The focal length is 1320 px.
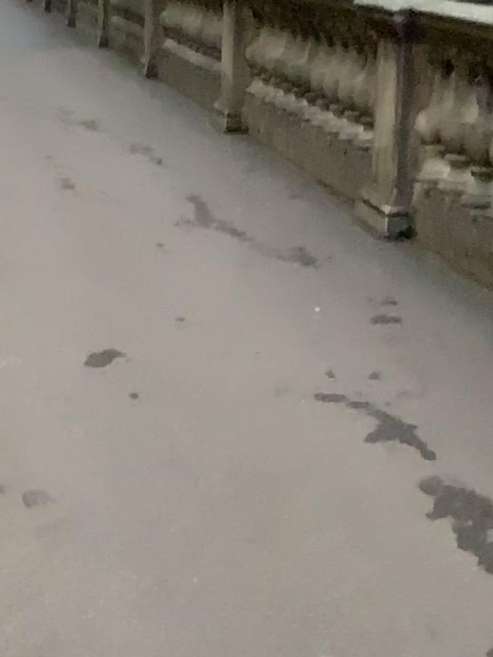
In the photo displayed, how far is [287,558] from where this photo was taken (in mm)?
3218

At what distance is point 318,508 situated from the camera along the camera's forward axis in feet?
11.4

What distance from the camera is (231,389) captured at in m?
4.26

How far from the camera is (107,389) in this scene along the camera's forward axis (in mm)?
4239

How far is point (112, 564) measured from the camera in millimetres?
3161

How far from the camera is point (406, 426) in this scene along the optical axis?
13.1 feet
